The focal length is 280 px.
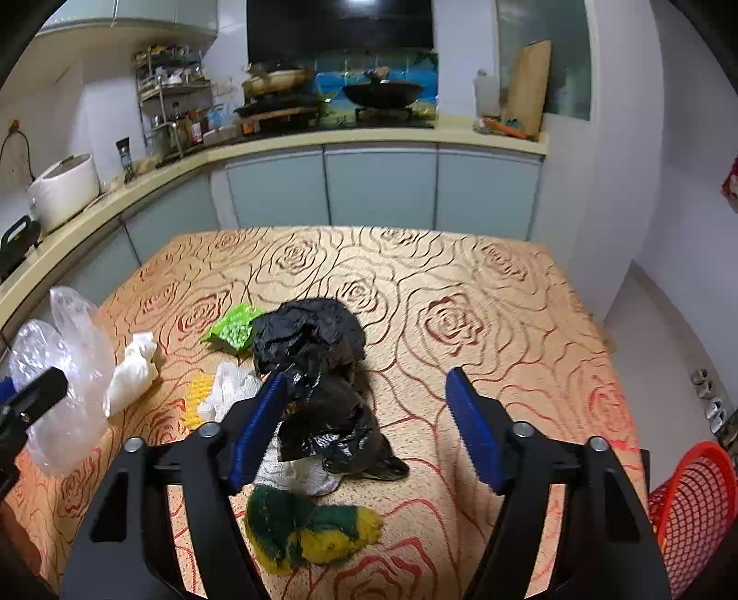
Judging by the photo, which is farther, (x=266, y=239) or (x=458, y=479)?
(x=266, y=239)

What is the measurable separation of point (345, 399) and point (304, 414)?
0.02 m

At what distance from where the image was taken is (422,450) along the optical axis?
16.0 centimetres

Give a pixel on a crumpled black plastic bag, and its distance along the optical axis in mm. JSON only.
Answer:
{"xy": [313, 369], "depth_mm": 135}

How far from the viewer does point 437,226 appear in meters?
0.95

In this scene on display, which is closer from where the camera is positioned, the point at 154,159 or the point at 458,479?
the point at 458,479

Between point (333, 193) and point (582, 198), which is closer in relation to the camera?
point (582, 198)

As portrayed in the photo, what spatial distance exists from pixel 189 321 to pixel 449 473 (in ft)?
0.93

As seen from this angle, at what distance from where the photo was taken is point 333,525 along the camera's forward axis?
10.5 centimetres

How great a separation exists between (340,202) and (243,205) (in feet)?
1.19

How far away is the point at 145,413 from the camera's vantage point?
174mm

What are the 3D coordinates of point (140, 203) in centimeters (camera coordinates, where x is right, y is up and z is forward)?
(-59.9, 26.2, 53.9)

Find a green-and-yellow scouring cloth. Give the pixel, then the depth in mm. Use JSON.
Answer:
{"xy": [308, 531], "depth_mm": 102}

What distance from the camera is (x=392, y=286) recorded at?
29.3 centimetres

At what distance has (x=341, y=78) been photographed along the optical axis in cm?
104.6

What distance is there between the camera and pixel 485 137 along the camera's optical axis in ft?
2.42

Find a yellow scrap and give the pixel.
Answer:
(198,399)

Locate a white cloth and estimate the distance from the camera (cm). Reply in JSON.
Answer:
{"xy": [230, 388], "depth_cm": 13.6}

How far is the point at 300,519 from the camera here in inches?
4.24

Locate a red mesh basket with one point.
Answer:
(692,508)

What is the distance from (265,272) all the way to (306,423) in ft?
0.79

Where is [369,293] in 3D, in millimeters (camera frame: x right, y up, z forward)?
(3, 10, 285)

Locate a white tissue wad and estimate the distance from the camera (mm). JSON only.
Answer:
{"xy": [133, 369], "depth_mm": 172}
